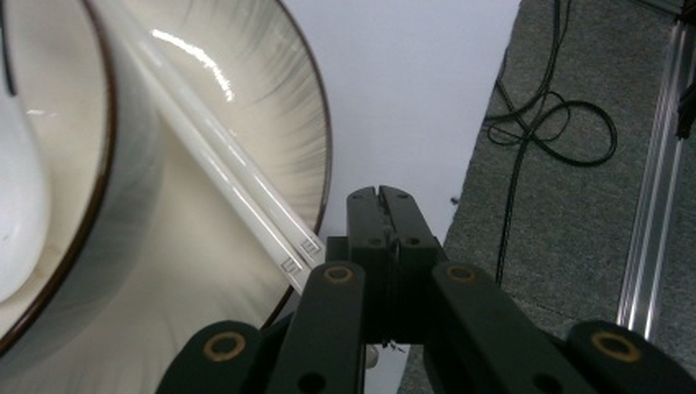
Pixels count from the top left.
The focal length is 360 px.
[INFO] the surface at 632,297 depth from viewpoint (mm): 867
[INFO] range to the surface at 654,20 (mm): 1034
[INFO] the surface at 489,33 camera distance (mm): 169
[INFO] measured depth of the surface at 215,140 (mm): 100
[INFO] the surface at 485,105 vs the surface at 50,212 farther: surface at 485,105
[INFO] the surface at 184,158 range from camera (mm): 133
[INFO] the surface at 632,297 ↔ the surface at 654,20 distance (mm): 804
